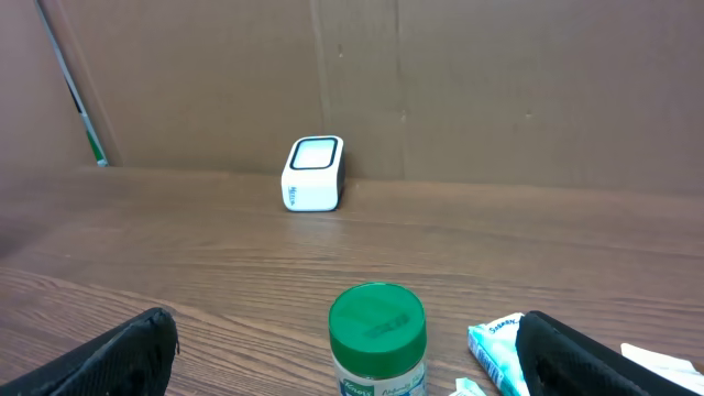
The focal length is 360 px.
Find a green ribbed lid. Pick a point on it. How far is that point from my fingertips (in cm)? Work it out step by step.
Where the fingertips would meet: pixel (348, 327), depth: about 9.5 cm
Green ribbed lid: pixel (377, 314), depth: about 23.9 cm
Ahead = object depth - fingertip depth = 23.9 - 9.5 = 14.4 cm
Right of the fingertips: about 2.0 cm
Down from the fingertips: about 4.4 cm
Distance = sqrt(ahead^2 + right^2 + down^2) = sqrt(14.4^2 + 2.0^2 + 4.4^2) = 15.2 cm
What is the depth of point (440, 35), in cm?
52.7
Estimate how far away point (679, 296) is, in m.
0.33
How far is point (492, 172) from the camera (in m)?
0.59
